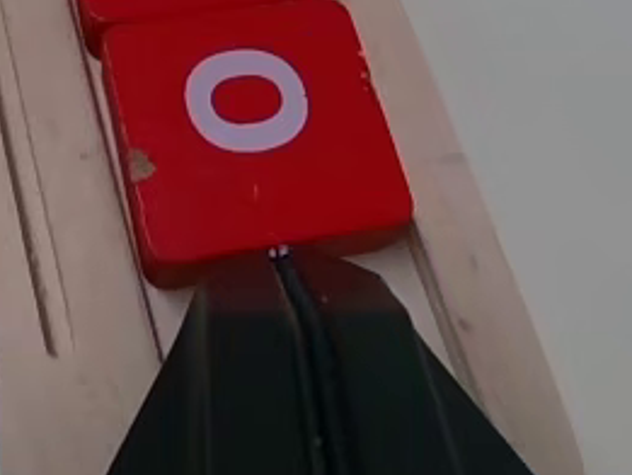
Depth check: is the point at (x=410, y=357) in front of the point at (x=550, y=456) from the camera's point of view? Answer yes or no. Yes.
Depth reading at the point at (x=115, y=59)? 104 mm.
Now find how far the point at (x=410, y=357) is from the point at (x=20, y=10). 66 mm.
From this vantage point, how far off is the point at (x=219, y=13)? 110 mm.
